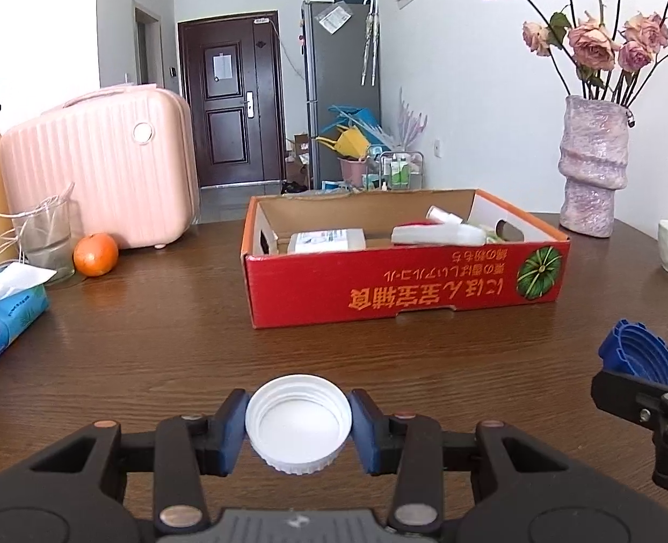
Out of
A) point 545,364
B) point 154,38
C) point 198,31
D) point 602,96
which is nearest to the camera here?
point 545,364

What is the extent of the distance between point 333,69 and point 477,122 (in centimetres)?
171.9

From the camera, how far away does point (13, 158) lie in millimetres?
438

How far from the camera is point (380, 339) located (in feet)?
1.105

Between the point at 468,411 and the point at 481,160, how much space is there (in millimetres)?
1427

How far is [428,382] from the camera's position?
0.282 metres

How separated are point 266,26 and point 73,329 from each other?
4719 millimetres

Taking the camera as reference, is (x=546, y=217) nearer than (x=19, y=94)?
Yes

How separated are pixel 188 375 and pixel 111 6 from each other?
321.0cm

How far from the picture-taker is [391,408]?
0.847 feet

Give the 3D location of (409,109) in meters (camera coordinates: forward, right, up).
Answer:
(2.269, 0.469, 0.978)

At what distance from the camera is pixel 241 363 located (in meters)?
0.305

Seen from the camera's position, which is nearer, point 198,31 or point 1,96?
point 1,96

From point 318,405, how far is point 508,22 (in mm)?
1444

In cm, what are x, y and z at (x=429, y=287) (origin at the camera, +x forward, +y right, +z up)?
(35.6, 8.7, -1.4)

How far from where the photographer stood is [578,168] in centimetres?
57.9

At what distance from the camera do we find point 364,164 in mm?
2536

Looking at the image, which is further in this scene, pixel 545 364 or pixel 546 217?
pixel 546 217

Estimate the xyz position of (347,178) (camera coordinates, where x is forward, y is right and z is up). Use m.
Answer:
(2.842, 0.103, 0.672)

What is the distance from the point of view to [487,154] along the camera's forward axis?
1.427m

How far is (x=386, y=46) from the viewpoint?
254.3 cm

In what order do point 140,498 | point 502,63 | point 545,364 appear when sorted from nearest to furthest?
point 140,498 < point 545,364 < point 502,63

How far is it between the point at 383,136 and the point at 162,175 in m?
2.066
